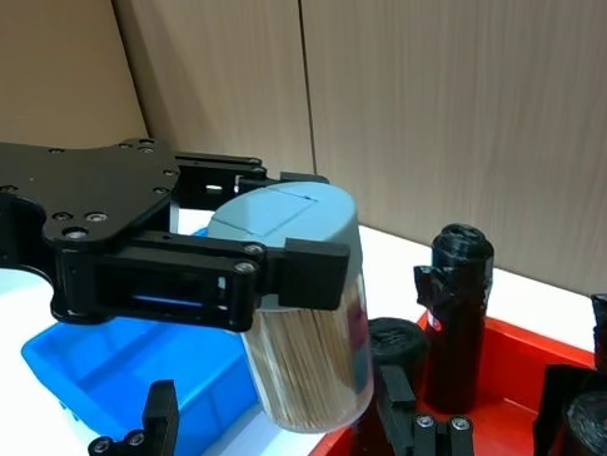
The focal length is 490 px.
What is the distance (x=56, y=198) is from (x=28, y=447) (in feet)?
1.28

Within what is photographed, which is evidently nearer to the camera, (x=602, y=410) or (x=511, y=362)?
(x=602, y=410)

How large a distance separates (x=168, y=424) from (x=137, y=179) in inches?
2.96

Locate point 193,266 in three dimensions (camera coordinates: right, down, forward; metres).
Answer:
(-0.027, 0.009, 0.119)

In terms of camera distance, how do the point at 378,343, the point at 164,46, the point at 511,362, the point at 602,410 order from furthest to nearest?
the point at 164,46 > the point at 511,362 > the point at 378,343 > the point at 602,410

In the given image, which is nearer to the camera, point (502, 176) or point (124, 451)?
point (124, 451)

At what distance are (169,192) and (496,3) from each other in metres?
0.41

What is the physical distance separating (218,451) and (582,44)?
1.476 ft

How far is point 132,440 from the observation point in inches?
5.28

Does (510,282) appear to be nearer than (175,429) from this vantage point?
No

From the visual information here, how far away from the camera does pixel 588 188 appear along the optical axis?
0.47 meters

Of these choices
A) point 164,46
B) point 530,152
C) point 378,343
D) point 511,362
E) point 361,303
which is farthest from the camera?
point 164,46

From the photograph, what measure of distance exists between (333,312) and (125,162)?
8.6 centimetres

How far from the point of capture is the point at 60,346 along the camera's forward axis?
0.44 metres

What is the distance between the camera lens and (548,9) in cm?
42.7

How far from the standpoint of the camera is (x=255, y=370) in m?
0.17

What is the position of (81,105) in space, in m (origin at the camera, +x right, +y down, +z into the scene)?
(-0.364, -0.201, 0.785)

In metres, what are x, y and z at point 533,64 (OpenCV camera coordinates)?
(0.203, -0.145, 0.453)

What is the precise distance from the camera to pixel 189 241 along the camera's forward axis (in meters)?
0.13

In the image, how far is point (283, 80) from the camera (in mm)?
644

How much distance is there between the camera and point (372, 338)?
26.4 cm

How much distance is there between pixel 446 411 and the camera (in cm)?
40.8

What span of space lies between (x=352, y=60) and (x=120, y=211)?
48.6 centimetres
